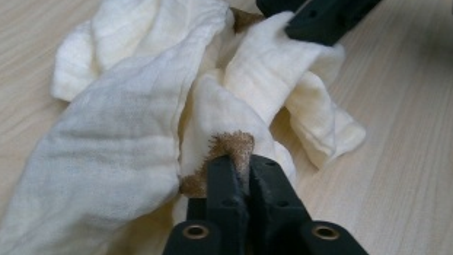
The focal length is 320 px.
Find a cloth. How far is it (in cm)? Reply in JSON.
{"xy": [175, 85], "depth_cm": 10.0}
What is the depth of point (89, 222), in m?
0.089
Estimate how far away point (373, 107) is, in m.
0.187
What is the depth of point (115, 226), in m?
0.092
